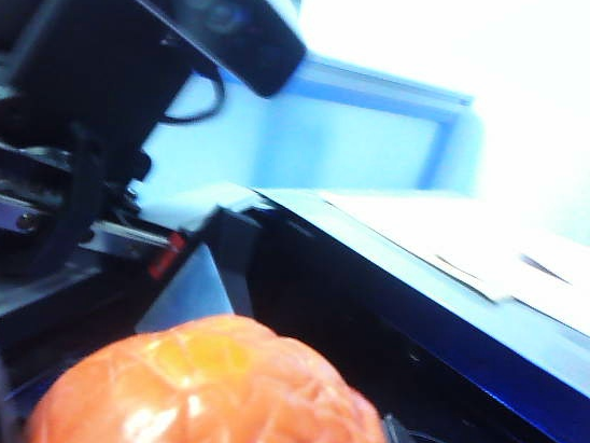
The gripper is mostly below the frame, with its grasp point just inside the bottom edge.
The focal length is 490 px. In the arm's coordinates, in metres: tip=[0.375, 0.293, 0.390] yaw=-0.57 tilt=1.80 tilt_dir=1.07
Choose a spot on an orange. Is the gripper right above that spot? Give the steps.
Orange: at (210, 406)
Spot straight below the gripper: (205, 426)
Offset right in the image ≈ -0.002 m
Offset up in the image ≈ -0.017 m (measured in the arm's xy plane; from this camera angle, the point appears above the landing spot)
Image right, in the arm's axes = (cos(yaw), sin(yaw)) = (cos(-0.57), sin(-0.57)) = (0.842, -0.540)
Image up, in the arm's axes = (-sin(yaw), cos(yaw)) = (0.540, 0.842)
Move = offset right × image right + offset up × image up = -0.002 × (0.842, -0.540) + (-0.017) × (0.540, 0.842) = (-0.011, -0.013) m
Goal = tip + move = (0.375, 0.293) + (-0.011, -0.013) = (0.364, 0.280) m
Length of the move = √((-0.011)² + (-0.013)²) = 0.017 m
Lined up (within 0.02 m)? 0.017 < 0.02, so yes
